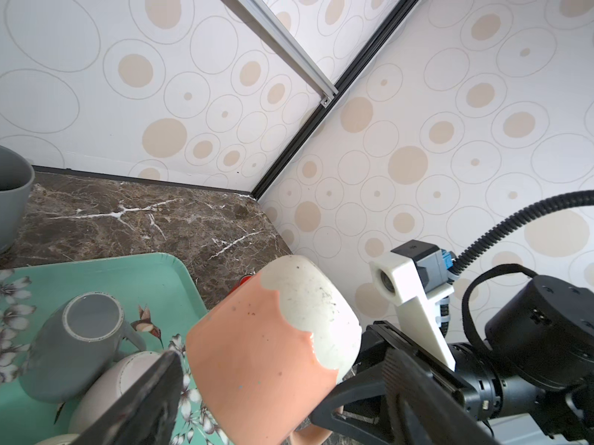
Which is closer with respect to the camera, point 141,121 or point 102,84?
point 102,84

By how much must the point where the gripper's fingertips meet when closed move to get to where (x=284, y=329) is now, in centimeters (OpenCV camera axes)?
(-0.2, 0.7, 4.7)

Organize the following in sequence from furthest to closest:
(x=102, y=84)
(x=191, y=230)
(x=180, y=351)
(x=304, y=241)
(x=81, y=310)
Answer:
(x=304, y=241) > (x=191, y=230) > (x=102, y=84) > (x=180, y=351) > (x=81, y=310)

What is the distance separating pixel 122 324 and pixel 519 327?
1.183 ft

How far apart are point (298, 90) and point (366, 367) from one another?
2.318ft

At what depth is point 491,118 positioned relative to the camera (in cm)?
65.6

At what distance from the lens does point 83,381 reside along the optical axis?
0.800ft

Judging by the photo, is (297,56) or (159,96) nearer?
(159,96)

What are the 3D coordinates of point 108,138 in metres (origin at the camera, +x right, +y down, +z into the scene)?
(-0.390, -0.162, 0.491)

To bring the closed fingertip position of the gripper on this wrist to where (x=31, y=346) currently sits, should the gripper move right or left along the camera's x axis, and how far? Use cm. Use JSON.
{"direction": "left", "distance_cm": 27.5}

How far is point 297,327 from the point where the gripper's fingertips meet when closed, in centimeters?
4.8

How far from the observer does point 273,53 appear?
0.59 m

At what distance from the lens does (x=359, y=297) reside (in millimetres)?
829

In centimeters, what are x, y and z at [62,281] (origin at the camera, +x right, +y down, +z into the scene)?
(-32.7, 7.7, 32.8)

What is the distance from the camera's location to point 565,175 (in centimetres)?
59.8

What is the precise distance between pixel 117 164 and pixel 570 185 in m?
1.02

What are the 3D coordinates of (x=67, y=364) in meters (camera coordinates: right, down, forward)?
(-0.219, 0.127, 0.225)

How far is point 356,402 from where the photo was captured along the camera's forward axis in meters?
0.20

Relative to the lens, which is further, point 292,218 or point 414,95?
point 292,218

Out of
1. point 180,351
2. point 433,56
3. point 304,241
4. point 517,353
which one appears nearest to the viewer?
point 517,353

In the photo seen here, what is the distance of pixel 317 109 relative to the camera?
84.9 cm

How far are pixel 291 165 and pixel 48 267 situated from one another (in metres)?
0.74

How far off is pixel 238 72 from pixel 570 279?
0.88 meters

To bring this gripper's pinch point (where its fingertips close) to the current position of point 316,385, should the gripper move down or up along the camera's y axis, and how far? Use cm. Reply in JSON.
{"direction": "down", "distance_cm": 3.7}

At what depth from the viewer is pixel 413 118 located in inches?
29.07

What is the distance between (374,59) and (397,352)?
0.89m

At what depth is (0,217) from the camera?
10.40 inches
